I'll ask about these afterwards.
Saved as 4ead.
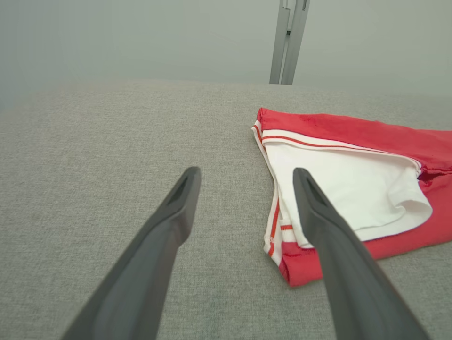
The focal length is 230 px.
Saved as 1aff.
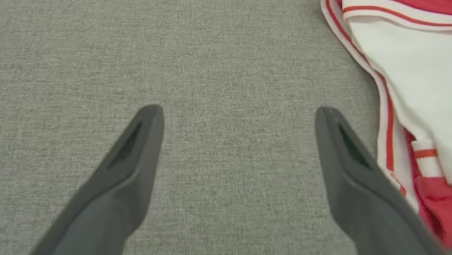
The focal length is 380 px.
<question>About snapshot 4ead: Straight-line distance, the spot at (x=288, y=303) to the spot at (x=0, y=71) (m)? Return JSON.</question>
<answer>{"answer_m": 1.072}</answer>
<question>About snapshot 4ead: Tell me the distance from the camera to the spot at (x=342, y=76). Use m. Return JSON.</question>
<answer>{"answer_m": 0.733}</answer>
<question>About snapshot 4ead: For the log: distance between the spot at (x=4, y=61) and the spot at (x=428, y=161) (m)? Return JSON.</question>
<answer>{"answer_m": 1.111}</answer>
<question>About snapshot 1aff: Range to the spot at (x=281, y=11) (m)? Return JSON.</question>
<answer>{"answer_m": 0.268}</answer>
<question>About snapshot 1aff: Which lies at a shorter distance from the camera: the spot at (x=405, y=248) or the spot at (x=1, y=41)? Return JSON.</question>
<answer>{"answer": "spot at (x=405, y=248)"}</answer>
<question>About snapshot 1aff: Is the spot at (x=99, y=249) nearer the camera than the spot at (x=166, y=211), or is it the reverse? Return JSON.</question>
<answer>{"answer": "spot at (x=99, y=249)"}</answer>
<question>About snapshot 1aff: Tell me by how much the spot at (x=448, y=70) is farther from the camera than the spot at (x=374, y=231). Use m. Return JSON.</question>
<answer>{"answer_m": 0.145}</answer>
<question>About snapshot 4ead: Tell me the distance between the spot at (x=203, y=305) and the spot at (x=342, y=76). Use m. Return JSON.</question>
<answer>{"answer_m": 0.809}</answer>
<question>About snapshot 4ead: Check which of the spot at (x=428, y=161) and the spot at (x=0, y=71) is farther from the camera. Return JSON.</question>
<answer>{"answer": "spot at (x=0, y=71)"}</answer>
